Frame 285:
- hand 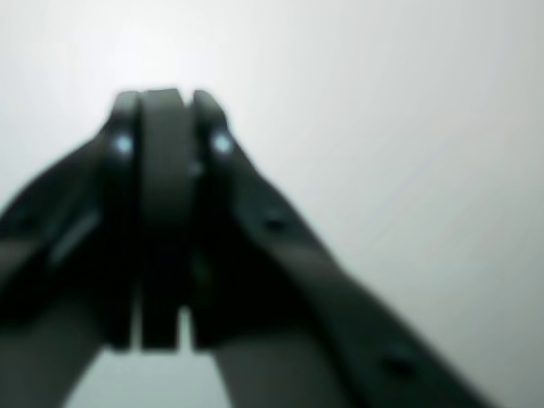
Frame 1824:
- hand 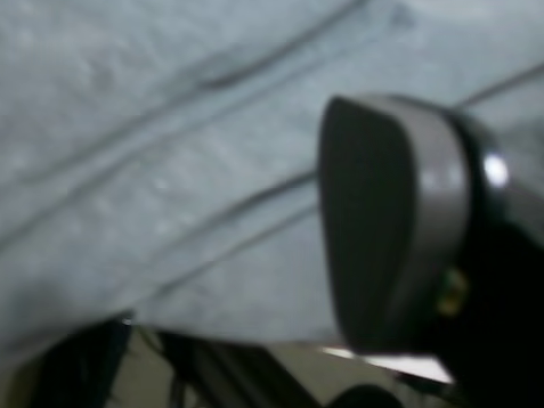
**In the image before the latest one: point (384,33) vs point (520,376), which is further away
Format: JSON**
{"estimate": "point (384,33)"}

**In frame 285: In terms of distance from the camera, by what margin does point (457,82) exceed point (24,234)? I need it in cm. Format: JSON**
{"estimate_cm": 20.9}

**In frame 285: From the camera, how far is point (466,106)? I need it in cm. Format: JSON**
{"estimate_cm": 28.4}

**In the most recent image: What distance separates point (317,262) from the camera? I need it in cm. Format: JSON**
{"estimate_cm": 27.2}

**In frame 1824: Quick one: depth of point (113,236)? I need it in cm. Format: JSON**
{"estimate_cm": 19.8}

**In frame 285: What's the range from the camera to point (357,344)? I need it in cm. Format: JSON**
{"estimate_cm": 6.7}

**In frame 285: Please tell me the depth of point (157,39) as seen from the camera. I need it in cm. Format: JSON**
{"estimate_cm": 26.4}

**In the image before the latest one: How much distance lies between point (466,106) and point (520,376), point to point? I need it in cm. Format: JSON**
{"estimate_cm": 11.0}

